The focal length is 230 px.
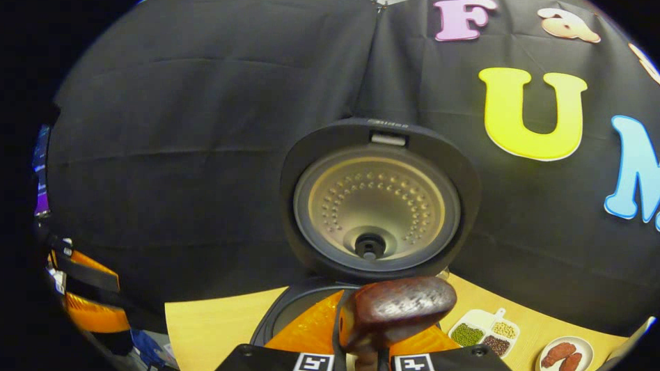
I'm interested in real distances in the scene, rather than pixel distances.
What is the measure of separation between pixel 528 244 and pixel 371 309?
77.2 cm

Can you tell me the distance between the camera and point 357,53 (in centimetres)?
90.0

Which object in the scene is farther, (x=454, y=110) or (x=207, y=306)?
(x=454, y=110)

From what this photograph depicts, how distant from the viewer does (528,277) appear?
1.498 feet

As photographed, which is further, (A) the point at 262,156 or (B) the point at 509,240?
(A) the point at 262,156

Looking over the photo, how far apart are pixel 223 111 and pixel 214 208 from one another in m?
0.412

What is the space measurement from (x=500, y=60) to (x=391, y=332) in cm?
99.9

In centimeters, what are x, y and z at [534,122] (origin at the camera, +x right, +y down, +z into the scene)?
(63.0, -24.9, 45.3)

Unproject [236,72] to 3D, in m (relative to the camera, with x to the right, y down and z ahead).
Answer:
(-0.367, -0.482, 0.683)

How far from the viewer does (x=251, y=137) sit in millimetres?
793

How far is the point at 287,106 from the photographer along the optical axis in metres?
0.829

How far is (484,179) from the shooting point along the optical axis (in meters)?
0.632

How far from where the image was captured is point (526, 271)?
1.529 ft

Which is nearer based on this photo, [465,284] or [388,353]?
[388,353]

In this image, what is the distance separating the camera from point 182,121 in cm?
64.1

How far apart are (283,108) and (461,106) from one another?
68.8 cm

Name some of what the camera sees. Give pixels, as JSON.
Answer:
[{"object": "raised lid", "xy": [378, 206]}, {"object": "plate", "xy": [562, 356]}]

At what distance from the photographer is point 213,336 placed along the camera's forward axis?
13.08 inches
